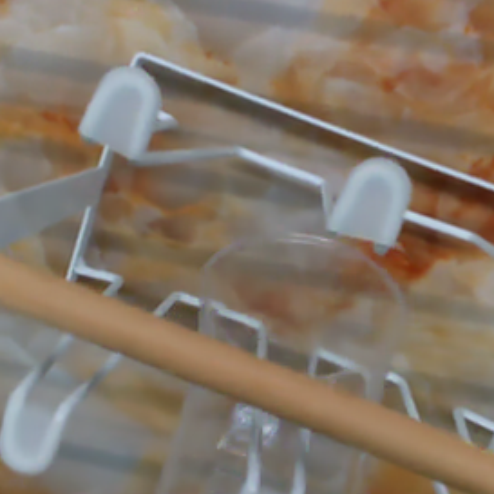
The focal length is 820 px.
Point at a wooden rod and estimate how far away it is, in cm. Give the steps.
Pixel: (6, 283)
Opposite edges: (297, 422), (314, 380)
Size in pixels = sqrt((314 - 297)**2 + (422 - 380)**2) = 45 px
Actual size ~ 1.2 cm
Depth = focal length * actual size / size in pixels = 820 * 1.2 / 45 = 21.9 cm
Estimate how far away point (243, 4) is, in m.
0.379
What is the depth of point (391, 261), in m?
0.402
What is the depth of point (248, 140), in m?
0.394
